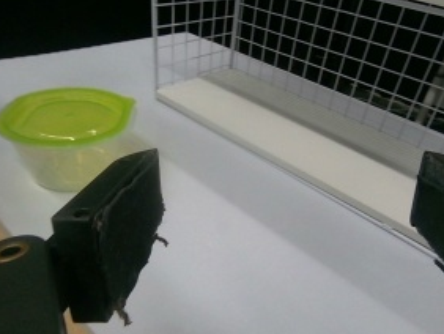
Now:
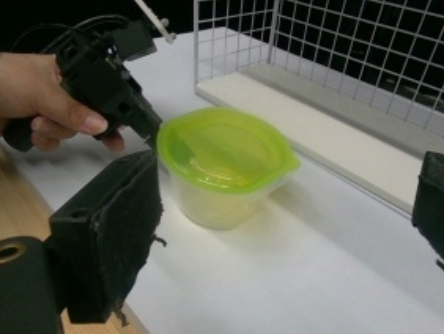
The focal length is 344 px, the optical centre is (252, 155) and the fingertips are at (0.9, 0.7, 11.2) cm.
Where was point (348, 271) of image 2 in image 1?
[304, 269]
